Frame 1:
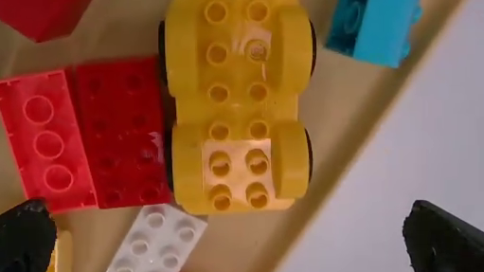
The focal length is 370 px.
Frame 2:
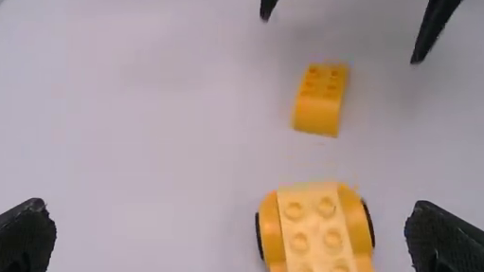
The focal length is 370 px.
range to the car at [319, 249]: 17.6 cm
